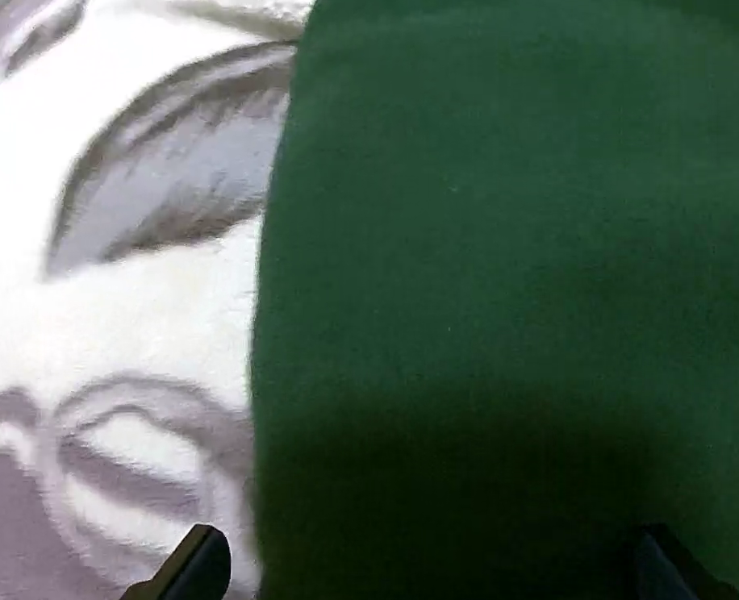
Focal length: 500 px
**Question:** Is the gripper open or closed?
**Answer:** The gripper is open, with its fingertips wide apart.

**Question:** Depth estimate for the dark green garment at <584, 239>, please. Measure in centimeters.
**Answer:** 11.8 cm

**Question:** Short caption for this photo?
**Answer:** Green fabric on a patterned blanket

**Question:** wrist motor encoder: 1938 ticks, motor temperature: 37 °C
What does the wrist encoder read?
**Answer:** 1938 ticks

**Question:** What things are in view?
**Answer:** Dark green cloth, white and grey patterned blanket, two gripper fingertips

